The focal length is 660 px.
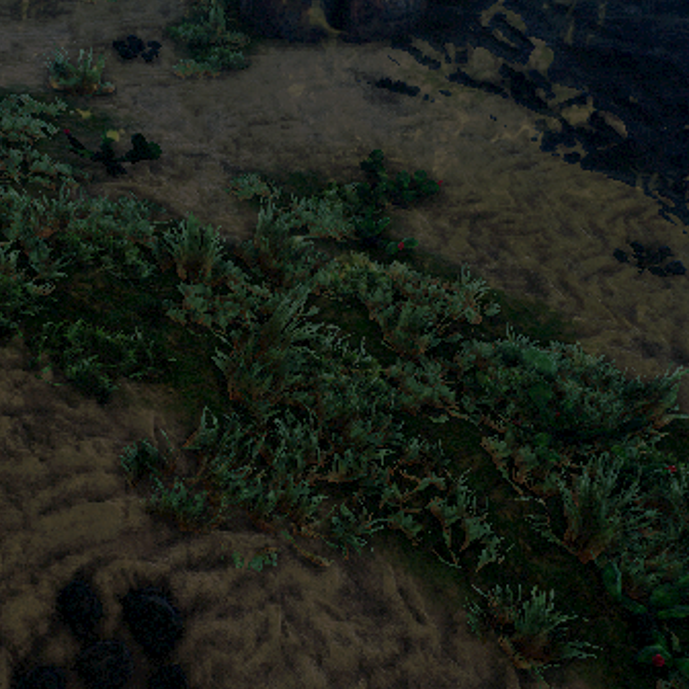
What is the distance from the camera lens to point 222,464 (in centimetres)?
313

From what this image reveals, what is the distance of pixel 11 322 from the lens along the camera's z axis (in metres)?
3.39

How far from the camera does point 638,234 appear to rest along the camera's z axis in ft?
24.9

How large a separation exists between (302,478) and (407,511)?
1.90 feet

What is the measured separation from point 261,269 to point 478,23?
7.09 meters

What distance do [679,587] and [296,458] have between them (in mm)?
1975

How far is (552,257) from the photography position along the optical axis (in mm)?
6856

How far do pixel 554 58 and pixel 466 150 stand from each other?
2.62 metres

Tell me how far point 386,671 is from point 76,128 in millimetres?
5922

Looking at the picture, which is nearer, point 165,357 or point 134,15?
point 165,357

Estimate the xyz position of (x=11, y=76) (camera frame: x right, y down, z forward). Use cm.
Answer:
(-358, -283, 711)

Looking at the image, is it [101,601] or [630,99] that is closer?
[101,601]

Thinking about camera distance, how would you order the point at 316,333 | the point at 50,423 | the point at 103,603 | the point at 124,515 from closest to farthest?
the point at 103,603
the point at 124,515
the point at 50,423
the point at 316,333

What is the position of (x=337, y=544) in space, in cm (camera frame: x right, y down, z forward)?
(-4, 94, 300)

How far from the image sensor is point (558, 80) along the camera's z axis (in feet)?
30.8

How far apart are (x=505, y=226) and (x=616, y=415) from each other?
3.04 m

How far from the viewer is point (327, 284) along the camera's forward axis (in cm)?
517

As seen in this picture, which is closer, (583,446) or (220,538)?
(220,538)

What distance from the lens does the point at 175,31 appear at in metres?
9.35

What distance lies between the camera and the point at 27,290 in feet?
11.9

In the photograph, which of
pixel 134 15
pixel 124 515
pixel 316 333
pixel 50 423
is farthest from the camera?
pixel 134 15

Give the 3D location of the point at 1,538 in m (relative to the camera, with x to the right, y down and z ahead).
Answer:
(-1.25, 0.71, 2.28)

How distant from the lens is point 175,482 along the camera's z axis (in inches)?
112
